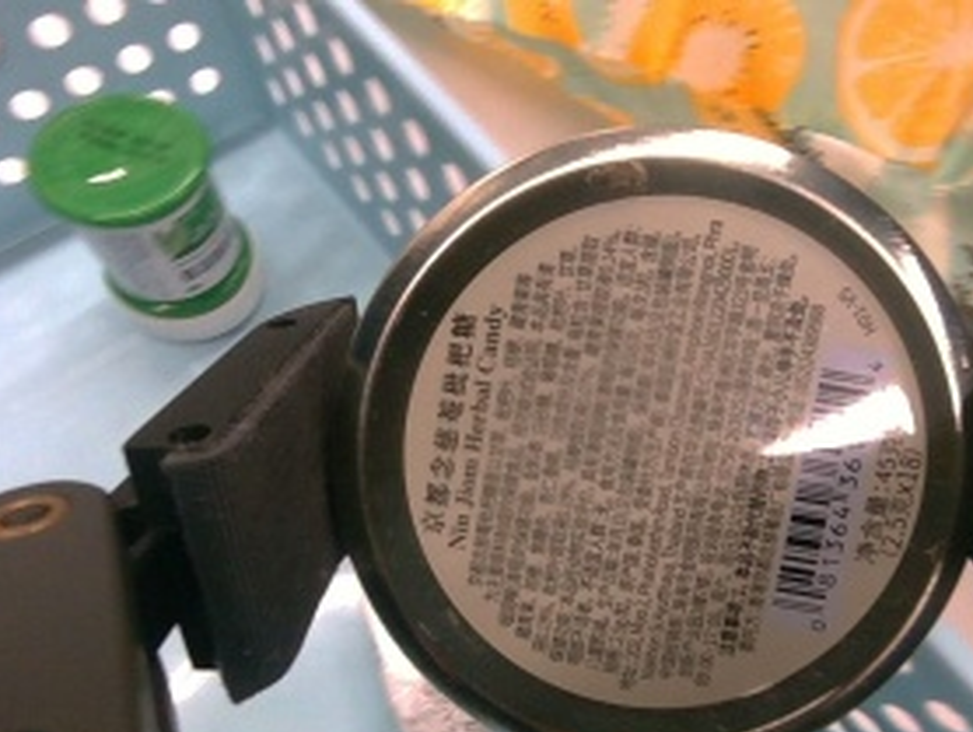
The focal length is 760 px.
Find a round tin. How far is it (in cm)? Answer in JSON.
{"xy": [656, 358], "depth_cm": 7.2}
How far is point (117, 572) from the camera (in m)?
0.056
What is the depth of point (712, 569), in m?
0.074
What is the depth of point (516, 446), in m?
0.072
